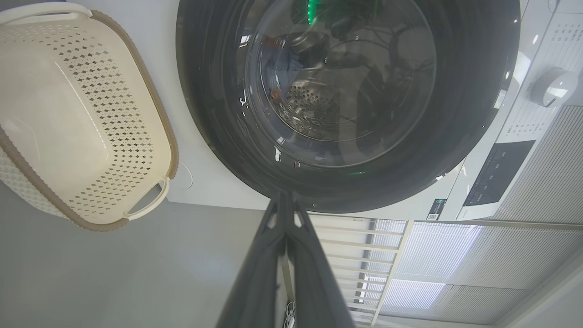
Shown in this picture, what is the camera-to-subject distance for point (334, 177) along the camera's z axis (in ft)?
1.343

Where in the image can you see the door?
[464, 114]
